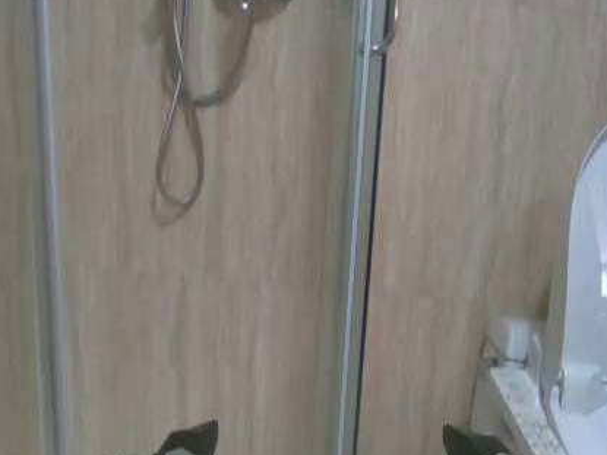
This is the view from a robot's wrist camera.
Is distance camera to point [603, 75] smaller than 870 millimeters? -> no
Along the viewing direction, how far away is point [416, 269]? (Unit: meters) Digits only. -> 1.291
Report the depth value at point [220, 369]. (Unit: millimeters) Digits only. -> 1291
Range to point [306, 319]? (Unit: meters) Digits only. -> 1.284
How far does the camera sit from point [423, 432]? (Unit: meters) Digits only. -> 1.321
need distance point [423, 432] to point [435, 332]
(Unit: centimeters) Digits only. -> 21.9
